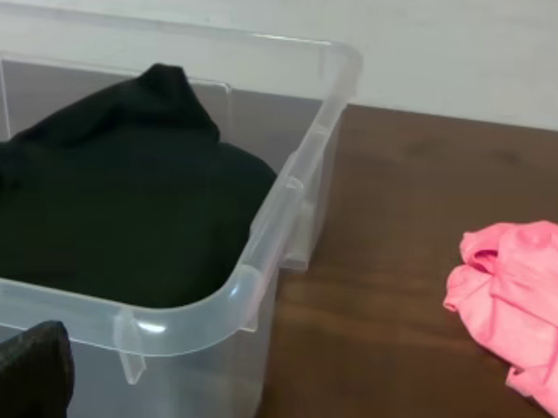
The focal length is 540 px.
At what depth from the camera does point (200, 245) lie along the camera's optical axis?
29.3cm

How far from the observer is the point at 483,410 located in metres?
0.283

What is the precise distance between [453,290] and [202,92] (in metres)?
0.227

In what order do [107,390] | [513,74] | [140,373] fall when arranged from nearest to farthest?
[140,373]
[107,390]
[513,74]

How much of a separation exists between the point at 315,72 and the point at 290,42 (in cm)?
2.7

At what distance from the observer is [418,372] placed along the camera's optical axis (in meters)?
0.305

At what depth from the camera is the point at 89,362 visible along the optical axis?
18.1 cm

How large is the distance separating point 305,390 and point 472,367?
97mm

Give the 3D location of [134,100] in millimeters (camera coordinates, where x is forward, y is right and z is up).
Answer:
(380, -98, 75)

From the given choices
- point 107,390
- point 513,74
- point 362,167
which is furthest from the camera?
point 513,74

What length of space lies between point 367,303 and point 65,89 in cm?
28.6

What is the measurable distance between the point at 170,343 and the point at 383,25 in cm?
48.6

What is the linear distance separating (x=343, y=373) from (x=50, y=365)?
0.760 feet

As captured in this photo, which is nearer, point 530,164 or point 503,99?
point 530,164

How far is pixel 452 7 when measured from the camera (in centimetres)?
52.9

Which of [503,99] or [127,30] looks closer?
[127,30]

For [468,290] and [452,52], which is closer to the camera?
[468,290]

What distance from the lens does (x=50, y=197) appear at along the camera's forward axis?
1.071 feet

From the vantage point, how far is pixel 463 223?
422 millimetres

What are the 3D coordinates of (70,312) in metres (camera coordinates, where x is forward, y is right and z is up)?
(0.163, -0.059, -0.029)

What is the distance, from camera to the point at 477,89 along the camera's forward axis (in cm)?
56.6

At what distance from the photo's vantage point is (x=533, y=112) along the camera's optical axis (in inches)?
22.14

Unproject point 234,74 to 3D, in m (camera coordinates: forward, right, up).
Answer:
(0.393, -0.032, 0.098)
